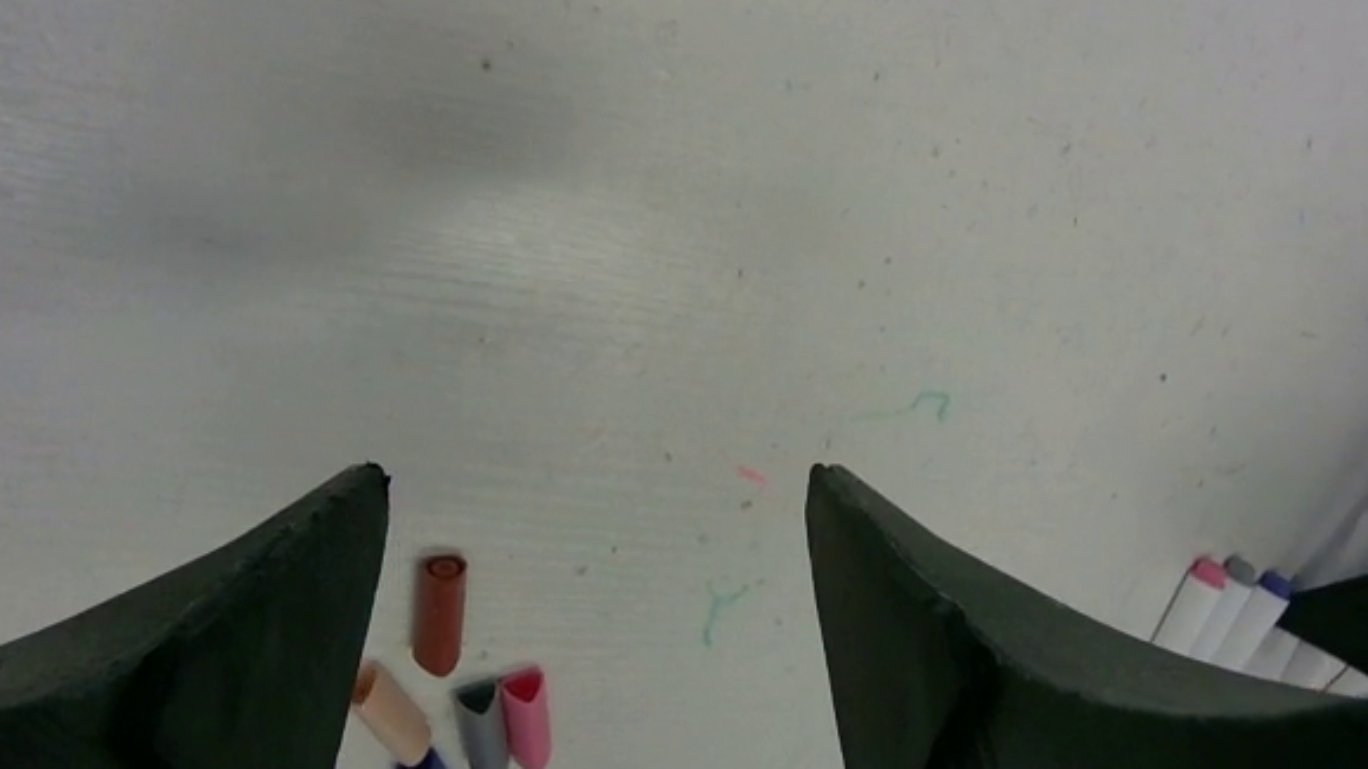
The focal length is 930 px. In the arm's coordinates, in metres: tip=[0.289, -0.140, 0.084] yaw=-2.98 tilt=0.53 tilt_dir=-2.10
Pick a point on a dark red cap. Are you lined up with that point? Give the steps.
Dark red cap: at (443, 573)
Spot straight below the gripper: (507, 299)
Offset right in the picture ≈ -0.022 m
Offset up in the picture ≈ -0.071 m
Picture right, in the arm's axes = (cos(yaw), sin(yaw)) = (cos(-2.98), sin(-2.98)) = (-0.987, -0.161)
Picture up, in the arm's axes = (-sin(yaw), cos(yaw)) = (0.161, -0.987)
Move = offset right × picture right + offset up × picture up = -0.022 × (-0.987, -0.161) + (-0.071) × (0.161, -0.987) = (0.010, 0.074) m
Target = tip + move = (0.289, -0.140) + (0.010, 0.074) = (0.299, -0.066) m
Length of the move = √(0.010² + 0.074²) = 0.075 m
Lined up (within 0.02 m)? 0.075 ≥ 0.02, so no
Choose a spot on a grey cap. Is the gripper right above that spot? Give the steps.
Grey cap: at (481, 715)
Spot straight below the gripper: (507, 299)
Offset right in the picture ≈ -0.017 m
Offset up in the picture ≈ -0.118 m
Picture right, in the arm's axes = (cos(yaw), sin(yaw)) = (cos(-2.98), sin(-2.98)) = (-0.987, -0.161)
Picture up, in the arm's axes = (-sin(yaw), cos(yaw)) = (0.161, -0.987)
Move = offset right × picture right + offset up × picture up = -0.017 × (-0.987, -0.161) + (-0.118) × (0.161, -0.987) = (-0.002, 0.119) m
Target = tip + move = (0.289, -0.140) + (-0.002, 0.119) = (0.287, -0.021) m
Length of the move = √((-0.002)² + 0.119²) = 0.119 m
Lined up (within 0.02 m)? 0.119 ≥ 0.02, so no
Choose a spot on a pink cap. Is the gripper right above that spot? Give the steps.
Pink cap: at (528, 720)
Spot straight below the gripper: (507, 299)
Offset right in the picture ≈ -0.004 m
Offset up in the picture ≈ -0.126 m
Picture right, in the arm's axes = (cos(yaw), sin(yaw)) = (cos(-2.98), sin(-2.98)) = (-0.987, -0.161)
Picture up, in the arm's axes = (-sin(yaw), cos(yaw)) = (0.161, -0.987)
Move = offset right × picture right + offset up × picture up = -0.004 × (-0.987, -0.161) + (-0.126) × (0.161, -0.987) = (-0.016, 0.125) m
Target = tip + move = (0.289, -0.140) + (-0.016, 0.125) = (0.273, -0.015) m
Length of the move = √((-0.016)² + 0.125²) = 0.126 m
Lined up (within 0.02 m)? 0.126 ≥ 0.02, so no
